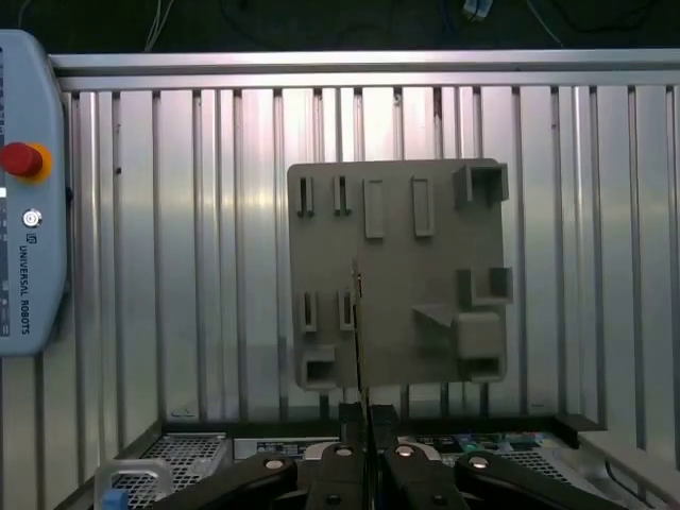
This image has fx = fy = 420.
Input: Can you tell how far pixel (339, 89) is from the camera?
Output: 41.8 cm or so.
Input: Can you tell how far pixel (123, 258) is from the camera?
Output: 40.8 cm or so.
Input: Can you tell how far pixel (602, 460) is from the camera?
Output: 32.9 cm or so.
Input: Can you tell how far pixel (432, 377) is from the camera?
Output: 40.7 cm or so.
Input: Can you tell how far pixel (623, 236) is from the camera?
Output: 41.9 cm or so.
Input: Can you tell how far pixel (64, 400) is from the camera?
Output: 40.4 cm or so.
Input: Estimate the distance between the camera and pixel (572, 319).
Output: Pixel (572, 319) sits about 41.6 cm away.
